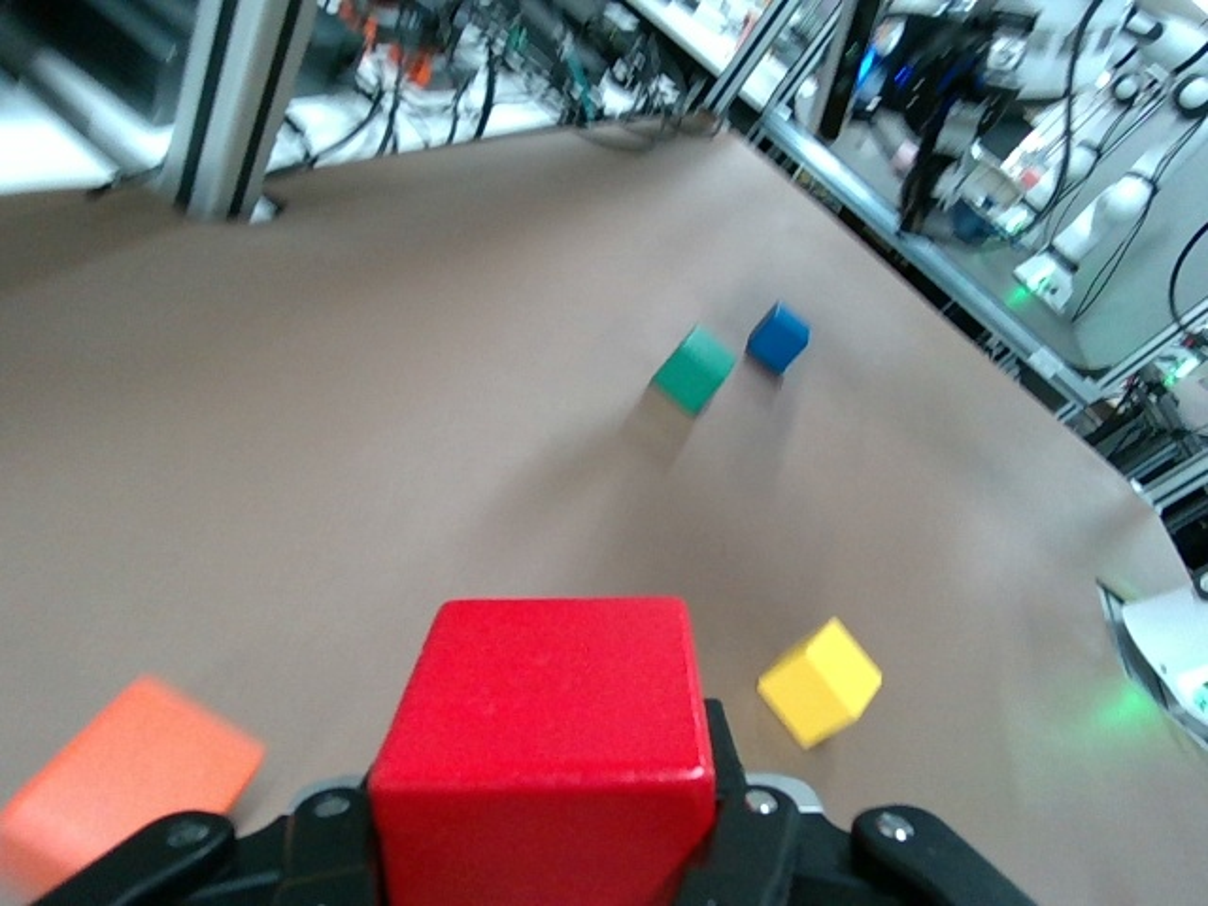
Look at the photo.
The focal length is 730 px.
Towing the blue cube at (776, 338) and the red block at (546, 727) away from the lens together, is the blue cube at (776, 338) the trailing one? No.
If you walked around to the far side and faced the camera, would the blue cube at (776, 338) be on your left or right relative to the red block at (546, 727)? Left.
If the red block at (546, 727) should be pushed away from the blue cube at (776, 338), do the fingers go on its left or right side in the camera image? Right.
A curtain is lowered over the photo from its top edge. Which of the blue cube at (776, 338) or the red block at (546, 727) gets covered first? The blue cube.
If the camera's near clipping plane were pushed steadily outward, which of the red block at (546, 727) or the green cube at (695, 369) would get clipped first? The red block.
